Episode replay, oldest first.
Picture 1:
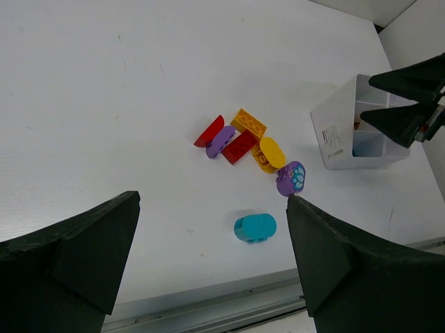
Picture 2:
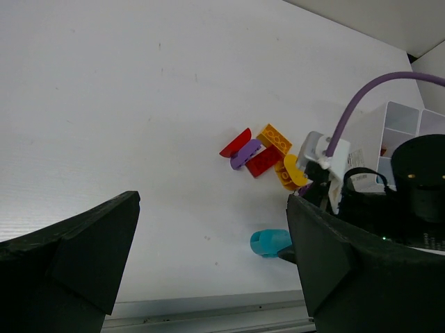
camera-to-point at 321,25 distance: 0.734 metres
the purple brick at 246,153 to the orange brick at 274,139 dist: 0.083 metres
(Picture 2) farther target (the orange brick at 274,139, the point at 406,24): the point at 406,24
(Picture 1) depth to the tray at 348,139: 0.519 metres
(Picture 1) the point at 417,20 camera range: 0.817 metres
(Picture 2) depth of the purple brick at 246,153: 0.462 metres
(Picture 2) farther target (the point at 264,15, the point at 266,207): the point at 264,15
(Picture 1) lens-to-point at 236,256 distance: 0.434 metres
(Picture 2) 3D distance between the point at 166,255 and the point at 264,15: 0.587 metres
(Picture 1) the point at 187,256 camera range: 0.403 metres
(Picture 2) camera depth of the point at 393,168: 0.230 metres
